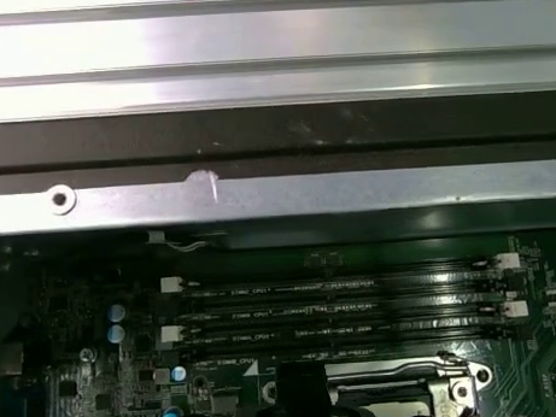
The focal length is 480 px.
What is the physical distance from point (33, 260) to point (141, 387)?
76 millimetres

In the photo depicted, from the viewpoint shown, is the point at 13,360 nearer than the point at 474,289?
Yes

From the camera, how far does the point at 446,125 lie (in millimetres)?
80

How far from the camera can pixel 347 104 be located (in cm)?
8.0

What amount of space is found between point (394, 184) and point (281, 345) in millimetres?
156

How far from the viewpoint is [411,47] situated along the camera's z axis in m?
0.271

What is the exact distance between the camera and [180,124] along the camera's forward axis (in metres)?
0.078

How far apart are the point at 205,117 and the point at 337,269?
158mm

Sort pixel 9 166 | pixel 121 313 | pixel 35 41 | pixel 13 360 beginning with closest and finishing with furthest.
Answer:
pixel 9 166, pixel 13 360, pixel 121 313, pixel 35 41

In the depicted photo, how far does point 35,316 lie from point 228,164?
0.181m

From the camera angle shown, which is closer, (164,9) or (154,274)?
(154,274)

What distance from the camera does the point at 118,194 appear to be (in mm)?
77

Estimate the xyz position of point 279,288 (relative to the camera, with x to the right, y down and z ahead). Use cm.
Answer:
(0.1, 3.7, 22.3)

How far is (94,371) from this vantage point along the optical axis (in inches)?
8.47

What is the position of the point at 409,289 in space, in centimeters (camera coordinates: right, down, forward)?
(6.1, 3.8, 22.4)

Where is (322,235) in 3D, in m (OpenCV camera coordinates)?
(0.021, 0.012, 0.223)

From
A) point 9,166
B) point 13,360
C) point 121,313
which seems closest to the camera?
point 9,166

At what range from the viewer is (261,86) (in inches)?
10.33

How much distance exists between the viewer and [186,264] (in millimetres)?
225

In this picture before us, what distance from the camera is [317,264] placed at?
22.6 centimetres

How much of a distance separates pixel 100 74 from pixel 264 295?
0.490 feet

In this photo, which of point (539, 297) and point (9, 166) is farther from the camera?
point (539, 297)

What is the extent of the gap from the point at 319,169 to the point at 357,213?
1.0cm
